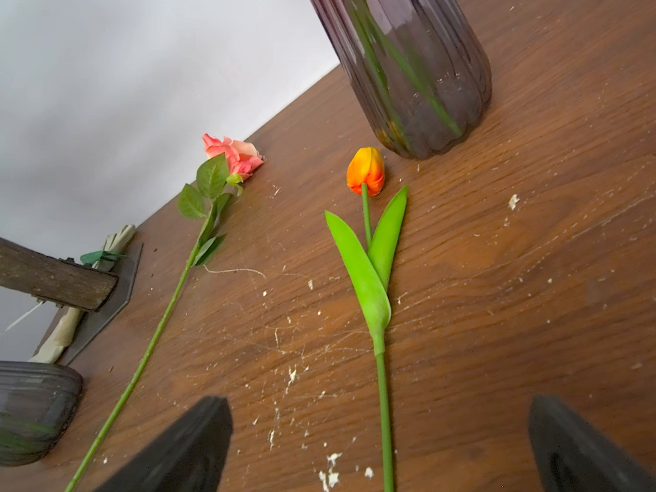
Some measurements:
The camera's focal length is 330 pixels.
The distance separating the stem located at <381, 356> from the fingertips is 108 millimetres.
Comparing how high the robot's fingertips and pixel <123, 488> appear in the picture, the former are higher.
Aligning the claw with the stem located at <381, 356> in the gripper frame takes 5 millimetres to the right and 66 millimetres down.
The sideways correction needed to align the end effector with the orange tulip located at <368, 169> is 3 millimetres to the left.
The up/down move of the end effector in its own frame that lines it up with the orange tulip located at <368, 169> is 8 millimetres up.
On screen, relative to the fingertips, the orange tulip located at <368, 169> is higher.
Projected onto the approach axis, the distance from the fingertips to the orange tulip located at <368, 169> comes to 206 millimetres.
